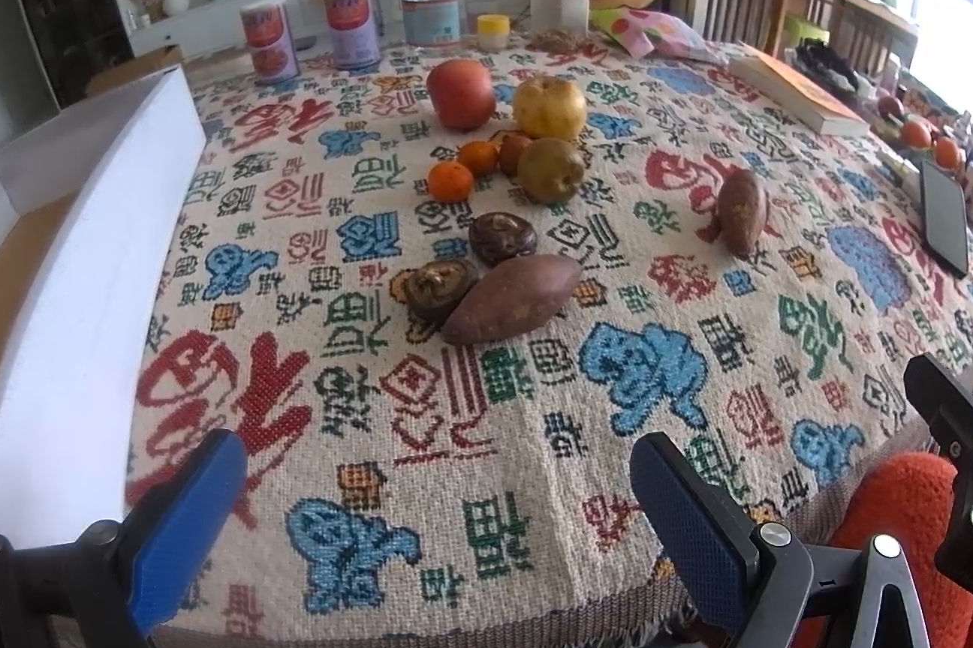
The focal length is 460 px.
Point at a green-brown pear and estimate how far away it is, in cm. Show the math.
Pixel: (551, 169)
Endpoints: (545, 205), (555, 138)
Span in pixels = sqrt((555 - 545)^2 + (205 - 138)^2) = 68 px
True span ≈ 4.8 cm
Depth = focal length * true span / span in pixels = 460 * 4.8 / 68 = 32.5 cm
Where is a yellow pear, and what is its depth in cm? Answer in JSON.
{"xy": [549, 107], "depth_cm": 36.1}
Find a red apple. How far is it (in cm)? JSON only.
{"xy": [461, 92], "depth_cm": 37.5}
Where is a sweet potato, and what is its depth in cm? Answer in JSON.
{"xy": [513, 298], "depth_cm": 23.3}
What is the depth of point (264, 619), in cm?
16.0
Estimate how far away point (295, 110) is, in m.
0.49
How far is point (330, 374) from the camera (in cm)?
24.8
